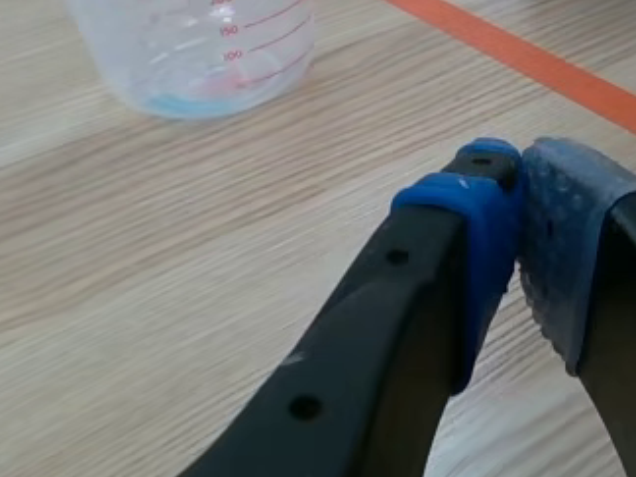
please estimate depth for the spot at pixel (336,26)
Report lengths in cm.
32.2 centimeters.

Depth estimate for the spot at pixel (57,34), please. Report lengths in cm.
33.9 centimeters.

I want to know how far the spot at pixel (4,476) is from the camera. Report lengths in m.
0.170 meters.

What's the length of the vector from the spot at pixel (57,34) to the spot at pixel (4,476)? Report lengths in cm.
22.0 centimeters.

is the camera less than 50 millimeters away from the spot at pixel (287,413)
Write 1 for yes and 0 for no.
0

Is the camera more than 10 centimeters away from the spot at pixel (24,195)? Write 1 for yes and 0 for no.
1

